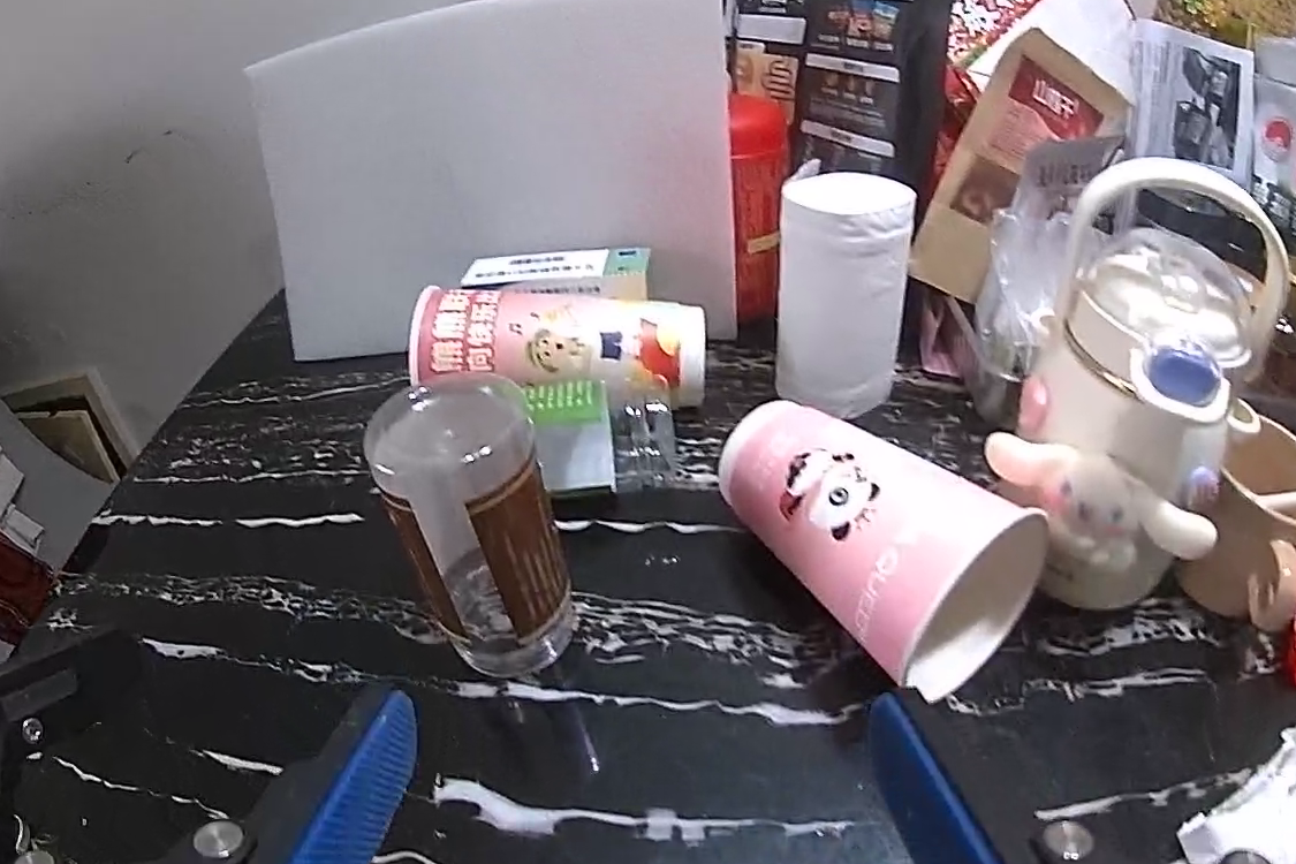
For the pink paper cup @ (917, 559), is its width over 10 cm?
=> no
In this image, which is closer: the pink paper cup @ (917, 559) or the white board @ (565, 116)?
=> the pink paper cup
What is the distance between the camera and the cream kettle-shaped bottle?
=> 21.9 cm
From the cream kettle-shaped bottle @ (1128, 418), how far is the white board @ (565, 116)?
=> 35.7 cm
